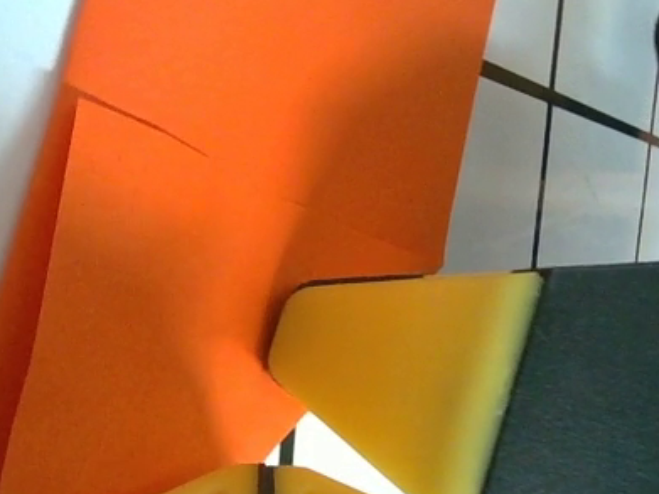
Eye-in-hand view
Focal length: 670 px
### Estimate the true distance between the surface at (x=525, y=39) and the surface at (x=181, y=235).
Options: 27 cm | 12 cm | 18 cm | 40 cm
12 cm

### what is distance between the surface at (x=573, y=444) and the surface at (x=0, y=484)
Options: 5 cm | 7 cm | 14 cm | 10 cm
7 cm

### does the surface at (x=58, y=139) exceed 20 cm in distance from the camera
Options: Yes | No
No

### Seen from the camera, which is farther off, the surface at (x=432, y=452) or the surface at (x=525, y=39)?
Options: the surface at (x=525, y=39) | the surface at (x=432, y=452)
the surface at (x=525, y=39)

### Taking the surface at (x=181, y=235) as the closer one, how much farther is the surface at (x=627, y=150)?
Options: 121 cm | 16 cm | 61 cm | 31 cm
16 cm

